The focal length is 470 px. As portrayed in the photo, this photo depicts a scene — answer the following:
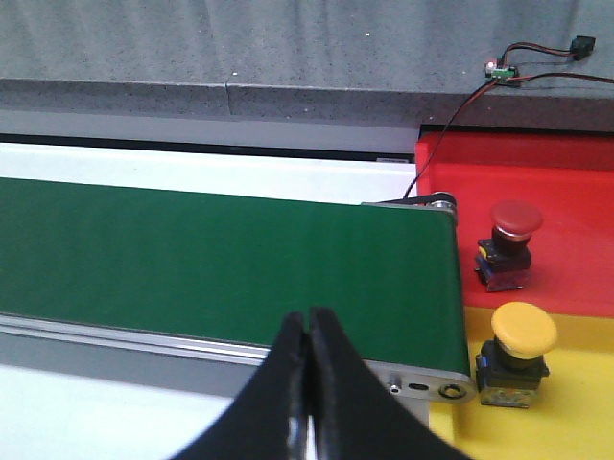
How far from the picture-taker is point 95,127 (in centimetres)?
61.7

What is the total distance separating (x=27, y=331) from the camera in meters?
0.332

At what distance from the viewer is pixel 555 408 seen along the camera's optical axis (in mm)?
330

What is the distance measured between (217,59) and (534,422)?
1.651 feet

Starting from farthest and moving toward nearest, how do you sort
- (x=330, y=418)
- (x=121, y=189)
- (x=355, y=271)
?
(x=121, y=189) → (x=355, y=271) → (x=330, y=418)

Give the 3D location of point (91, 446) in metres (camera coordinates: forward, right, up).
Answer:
(0.328, -0.146, -0.156)

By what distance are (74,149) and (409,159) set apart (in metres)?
0.434

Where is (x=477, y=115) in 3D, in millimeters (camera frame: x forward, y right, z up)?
(506, 184, 110)

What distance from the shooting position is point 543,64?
1.743 ft

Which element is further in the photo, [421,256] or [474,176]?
[474,176]

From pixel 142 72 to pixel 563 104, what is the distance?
46.7 cm

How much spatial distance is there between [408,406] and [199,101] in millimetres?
396

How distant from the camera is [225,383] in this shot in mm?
356

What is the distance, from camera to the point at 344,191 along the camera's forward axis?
533 millimetres

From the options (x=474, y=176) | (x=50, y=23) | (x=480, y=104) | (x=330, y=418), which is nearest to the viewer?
(x=330, y=418)

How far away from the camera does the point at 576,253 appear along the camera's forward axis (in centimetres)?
43.9

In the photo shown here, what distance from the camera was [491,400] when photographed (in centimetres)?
32.8

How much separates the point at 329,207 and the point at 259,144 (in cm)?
22.5

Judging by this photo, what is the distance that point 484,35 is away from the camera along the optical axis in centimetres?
61.4

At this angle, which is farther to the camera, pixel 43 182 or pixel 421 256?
pixel 43 182

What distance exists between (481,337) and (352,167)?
263mm

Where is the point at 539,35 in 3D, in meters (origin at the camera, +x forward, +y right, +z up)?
(0.607, 0.299, 0.233)
